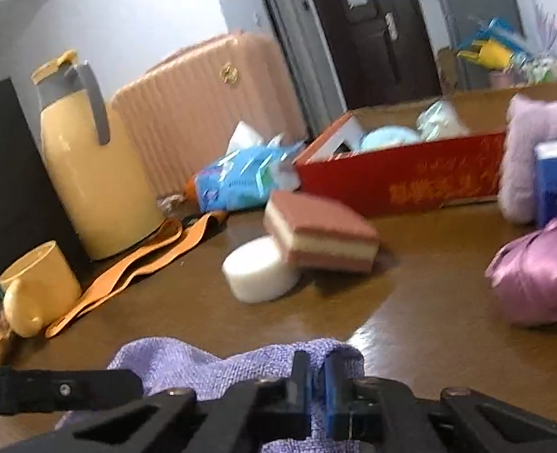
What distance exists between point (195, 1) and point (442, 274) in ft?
9.79

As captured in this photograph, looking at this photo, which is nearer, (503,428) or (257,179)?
(503,428)

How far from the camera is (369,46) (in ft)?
14.52

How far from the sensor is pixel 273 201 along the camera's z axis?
14.48 inches

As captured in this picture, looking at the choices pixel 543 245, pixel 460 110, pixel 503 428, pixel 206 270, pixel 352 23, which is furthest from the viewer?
pixel 352 23

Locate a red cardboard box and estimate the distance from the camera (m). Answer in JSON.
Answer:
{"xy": [427, 184], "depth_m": 0.361}

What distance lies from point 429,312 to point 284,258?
12.1 centimetres

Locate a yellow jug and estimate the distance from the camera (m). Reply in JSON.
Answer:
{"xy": [92, 178], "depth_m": 0.559}

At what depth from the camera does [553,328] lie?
0.20 metres

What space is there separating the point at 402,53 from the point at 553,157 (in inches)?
184.75

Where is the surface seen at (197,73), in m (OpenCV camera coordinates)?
(-0.131, -0.243, 0.620)

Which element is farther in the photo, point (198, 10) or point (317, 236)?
point (198, 10)

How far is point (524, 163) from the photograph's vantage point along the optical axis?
0.858 feet

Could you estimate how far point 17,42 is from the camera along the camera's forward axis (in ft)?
10.92

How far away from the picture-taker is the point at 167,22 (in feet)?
9.14

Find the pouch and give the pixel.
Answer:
[226, 368]

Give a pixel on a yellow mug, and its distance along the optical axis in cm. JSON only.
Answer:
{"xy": [37, 290], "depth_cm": 43.7}

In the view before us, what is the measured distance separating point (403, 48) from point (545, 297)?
4.77 meters

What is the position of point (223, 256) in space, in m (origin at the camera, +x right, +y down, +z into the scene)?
(-0.059, 0.032, 0.448)

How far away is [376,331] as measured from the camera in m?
0.25

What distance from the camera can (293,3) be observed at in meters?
3.97
